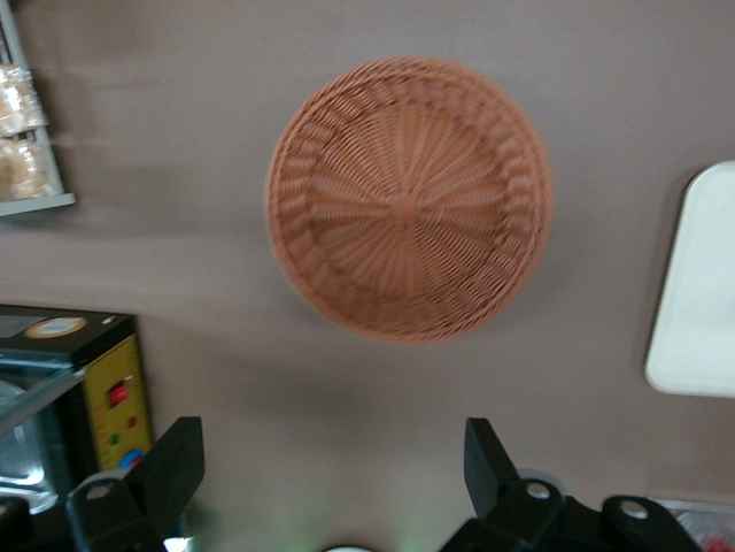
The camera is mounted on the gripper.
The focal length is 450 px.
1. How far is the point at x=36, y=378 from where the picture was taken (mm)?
485 millimeters
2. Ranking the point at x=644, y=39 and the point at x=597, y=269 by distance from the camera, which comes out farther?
the point at x=597, y=269
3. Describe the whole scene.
A round, reddish-brown woven basket sits on a plain grey-brown surface. To the left are a rack holding clear plastic packages and a black and yellow box-like appliance, and to the right is a white object with rounded corners. Black gripper parts show along the bottom edge.
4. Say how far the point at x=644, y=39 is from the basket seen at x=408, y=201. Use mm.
276 millimeters
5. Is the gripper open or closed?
The gripper looks open, with a wide gap between its two black fingers.
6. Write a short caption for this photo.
A round woven basket sits on a plain surface, seen from above a robot gripper.
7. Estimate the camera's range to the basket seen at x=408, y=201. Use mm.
498 millimeters
